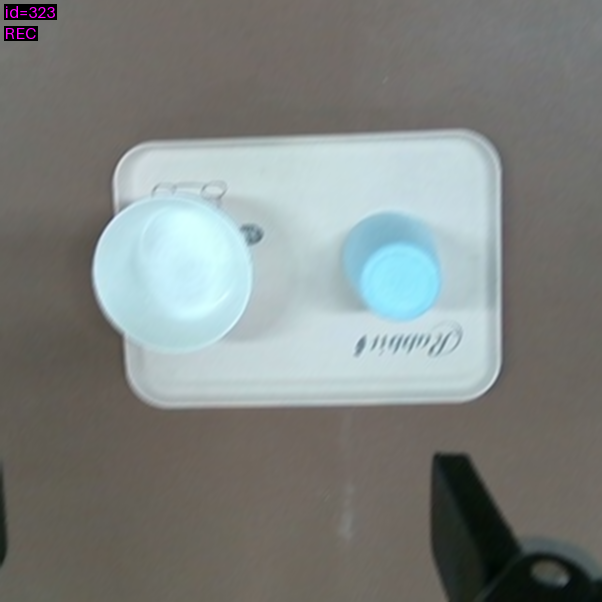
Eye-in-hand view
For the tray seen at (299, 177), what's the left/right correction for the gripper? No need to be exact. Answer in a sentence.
Centering the tool tip on the tray seen at (299, 177) calls for a sideways translation of 0.04 m to the right.
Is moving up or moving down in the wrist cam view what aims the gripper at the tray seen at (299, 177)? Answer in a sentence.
In the gripper's camera frame, the direction toward the tray seen at (299, 177) is up.
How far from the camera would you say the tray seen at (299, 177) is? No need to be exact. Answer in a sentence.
The camera depth at the tray seen at (299, 177) is 0.58 m.
